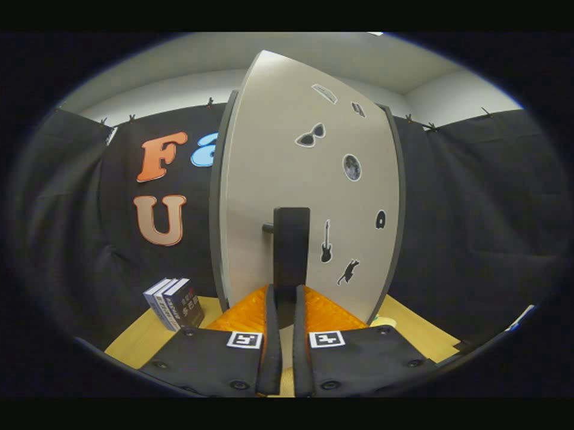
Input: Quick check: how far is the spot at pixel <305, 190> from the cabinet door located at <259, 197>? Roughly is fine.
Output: roughly 43 mm
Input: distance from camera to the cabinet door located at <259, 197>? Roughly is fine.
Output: roughly 145 mm
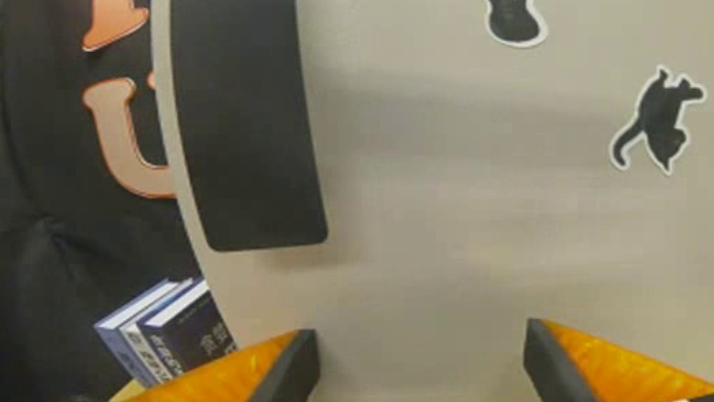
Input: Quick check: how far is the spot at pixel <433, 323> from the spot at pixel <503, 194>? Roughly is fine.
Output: roughly 59 mm
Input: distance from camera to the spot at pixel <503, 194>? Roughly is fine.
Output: roughly 138 mm
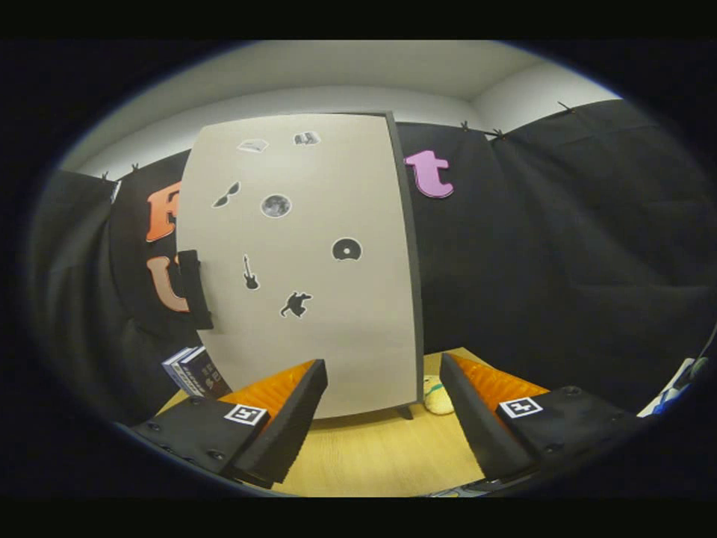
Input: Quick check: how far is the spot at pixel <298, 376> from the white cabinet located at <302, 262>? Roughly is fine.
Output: roughly 165 mm
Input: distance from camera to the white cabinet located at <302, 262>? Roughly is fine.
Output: roughly 264 mm
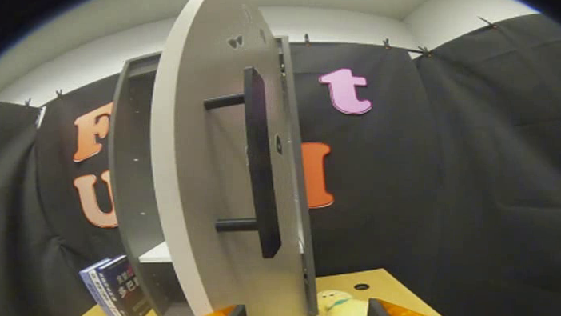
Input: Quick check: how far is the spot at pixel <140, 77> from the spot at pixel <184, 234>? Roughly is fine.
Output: roughly 629 mm
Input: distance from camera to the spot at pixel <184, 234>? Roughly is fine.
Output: roughly 123 mm
